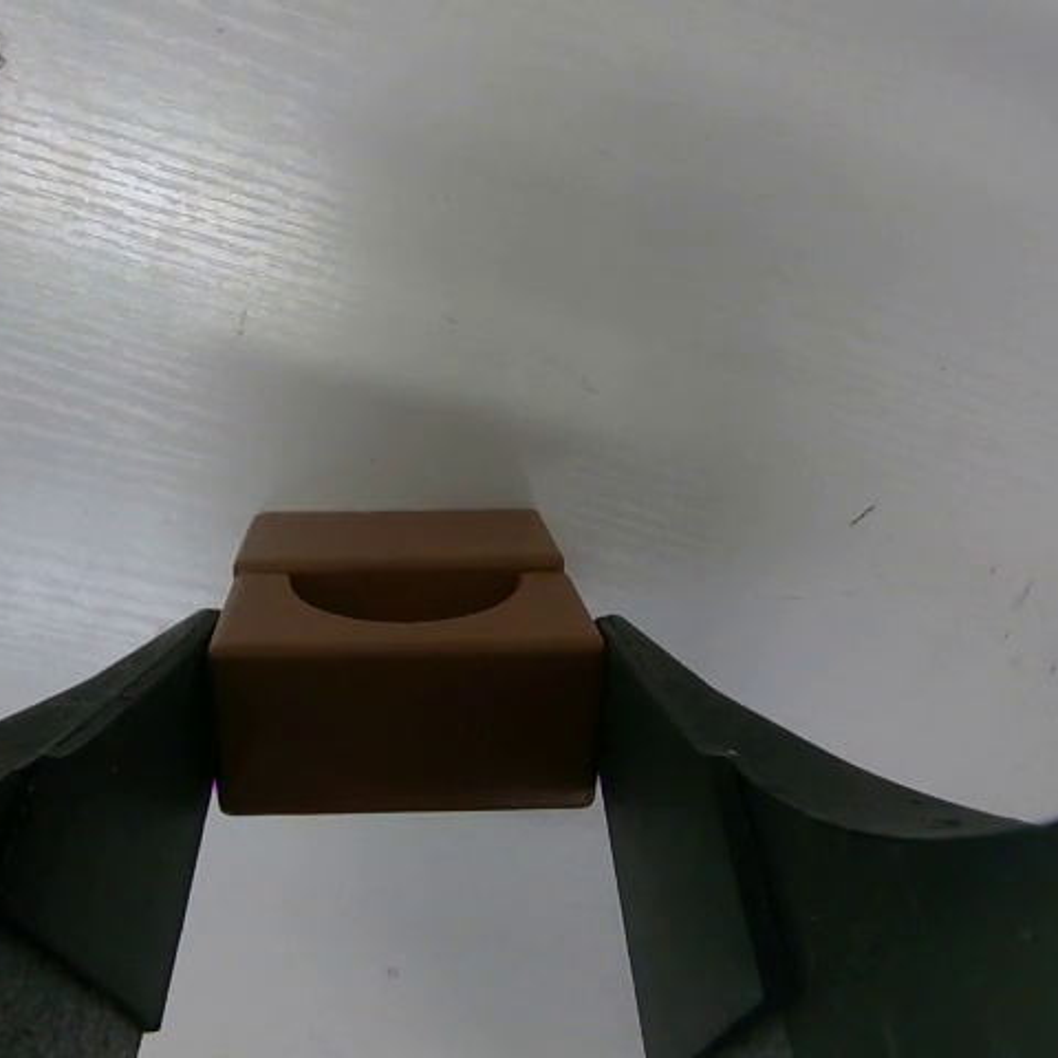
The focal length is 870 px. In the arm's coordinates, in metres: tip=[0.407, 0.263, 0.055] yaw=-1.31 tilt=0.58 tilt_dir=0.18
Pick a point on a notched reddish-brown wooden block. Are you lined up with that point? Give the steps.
Notched reddish-brown wooden block: at (419, 673)
Where the gripper would land: (408, 633)
Offset right in the image ≈ 0.002 m
Offset up in the image ≈ 0.004 m
Image right, in the arm's axes = (cos(yaw), sin(yaw)) = (cos(-1.31), sin(-1.31)) = (0.258, -0.966)
Image up, in the arm's axes = (-sin(yaw), cos(yaw)) = (0.966, 0.258)
Move = offset right · image right + offset up · image up = 0.002 · (0.258, -0.966) + 0.004 · (0.966, 0.258) = (0.004, -0.001) m
Goal = tip + move = (0.407, 0.263) + (0.004, -0.001) = (0.411, 0.262) m
Length of the move = √(0.004² + (-0.001)²) = 0.004 m
Lined up (within 0.02 m)? 0.004 < 0.02, so yes
